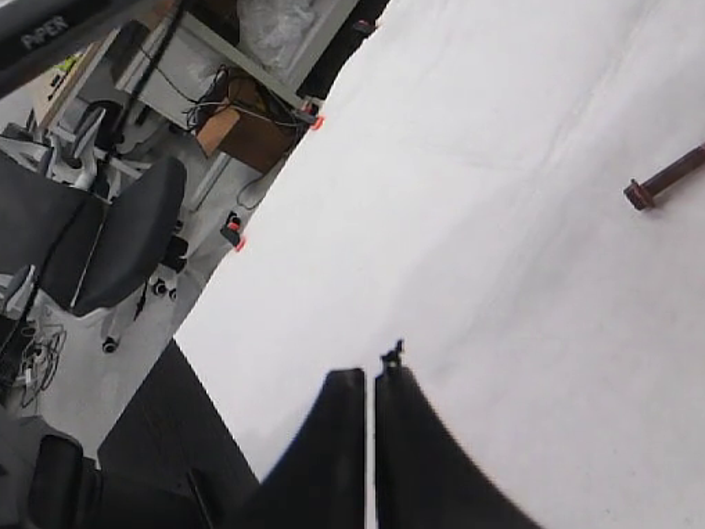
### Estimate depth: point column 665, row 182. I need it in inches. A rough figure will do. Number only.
16

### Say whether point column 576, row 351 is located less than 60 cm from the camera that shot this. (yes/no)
yes

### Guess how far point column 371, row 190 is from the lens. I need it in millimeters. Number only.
643

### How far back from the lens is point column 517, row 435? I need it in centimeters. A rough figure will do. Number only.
40

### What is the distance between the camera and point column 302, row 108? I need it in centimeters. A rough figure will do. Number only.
267

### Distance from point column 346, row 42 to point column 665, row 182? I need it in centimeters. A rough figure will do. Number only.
251

